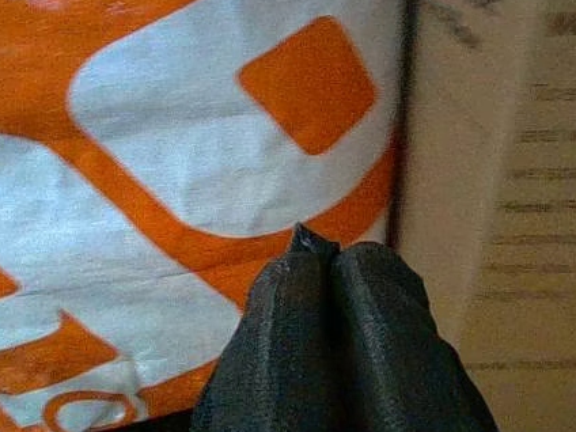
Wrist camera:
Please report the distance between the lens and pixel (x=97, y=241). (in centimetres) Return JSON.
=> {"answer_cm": 26.3}
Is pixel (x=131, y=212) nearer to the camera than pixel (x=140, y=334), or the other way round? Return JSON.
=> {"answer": "pixel (x=131, y=212)"}
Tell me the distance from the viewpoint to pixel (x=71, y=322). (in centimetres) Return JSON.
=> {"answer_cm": 29.0}
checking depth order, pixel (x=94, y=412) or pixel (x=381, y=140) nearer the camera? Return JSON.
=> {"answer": "pixel (x=381, y=140)"}
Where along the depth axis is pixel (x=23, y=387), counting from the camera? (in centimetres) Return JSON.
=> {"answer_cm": 31.9}
